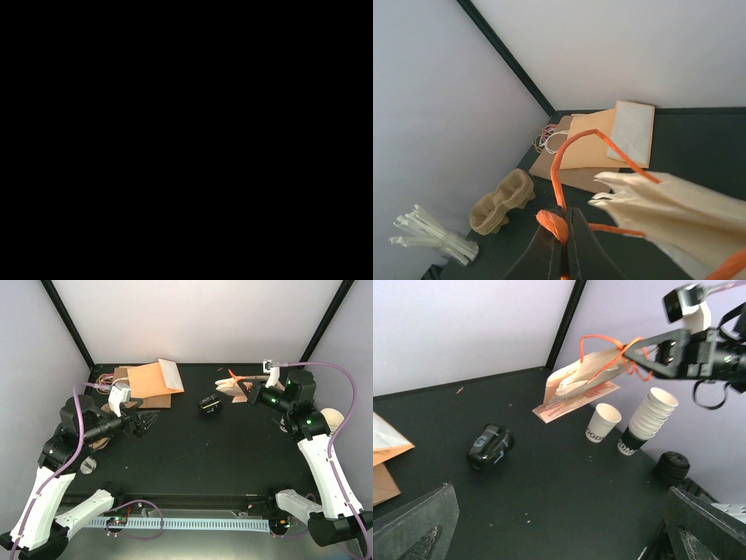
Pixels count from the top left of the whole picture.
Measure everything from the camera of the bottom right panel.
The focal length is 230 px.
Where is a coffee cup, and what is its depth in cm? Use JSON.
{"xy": [601, 423], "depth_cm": 70.7}
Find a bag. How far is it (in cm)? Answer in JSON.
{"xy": [578, 386], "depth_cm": 36.7}
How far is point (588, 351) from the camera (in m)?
0.926
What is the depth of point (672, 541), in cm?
8.7
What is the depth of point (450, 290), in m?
0.562
